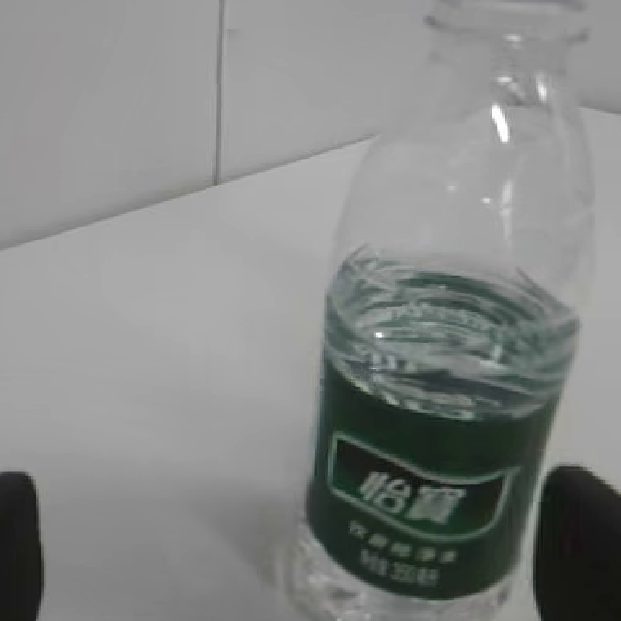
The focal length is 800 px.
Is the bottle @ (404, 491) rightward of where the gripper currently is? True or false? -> True
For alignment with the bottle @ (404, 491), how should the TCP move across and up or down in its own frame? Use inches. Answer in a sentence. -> Go 1.1 inches right and 1.3 inches down.
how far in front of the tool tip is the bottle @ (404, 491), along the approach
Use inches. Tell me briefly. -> Around 2.2 inches forward.
